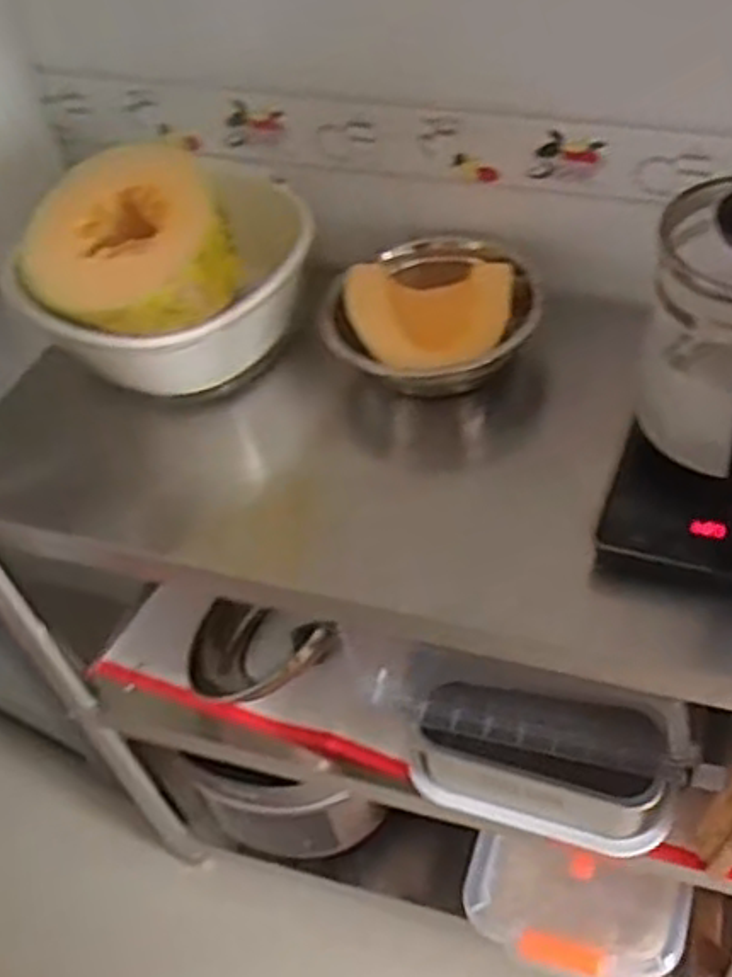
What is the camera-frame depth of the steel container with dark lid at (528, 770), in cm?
88.0
